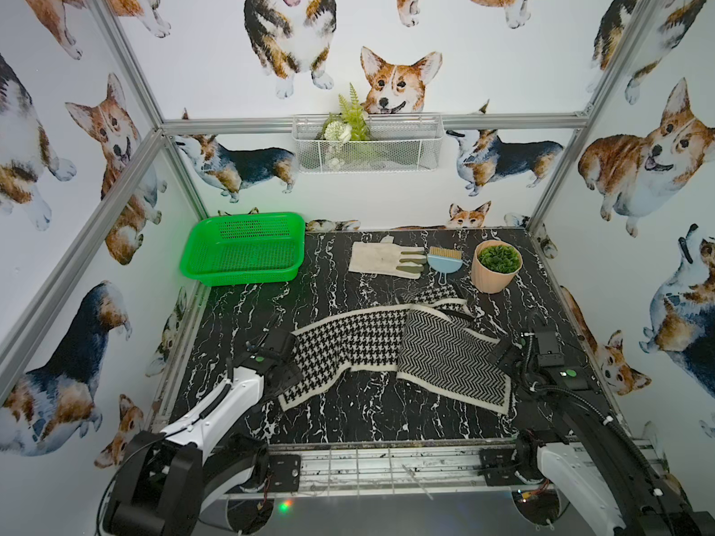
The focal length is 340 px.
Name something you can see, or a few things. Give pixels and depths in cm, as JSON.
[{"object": "green plastic basket", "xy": [218, 249], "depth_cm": 118.5}, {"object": "artificial fern and white flowers", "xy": [348, 127], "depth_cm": 82.8}]
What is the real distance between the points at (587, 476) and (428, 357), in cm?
39.9
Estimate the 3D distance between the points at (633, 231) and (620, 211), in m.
0.068
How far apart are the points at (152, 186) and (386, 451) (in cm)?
91.1
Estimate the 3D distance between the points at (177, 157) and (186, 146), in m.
0.042
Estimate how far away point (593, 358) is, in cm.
97.5
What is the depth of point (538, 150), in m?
1.044
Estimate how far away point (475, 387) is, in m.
0.873
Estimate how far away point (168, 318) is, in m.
0.989
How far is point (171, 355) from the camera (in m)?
0.990
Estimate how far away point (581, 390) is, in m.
0.561
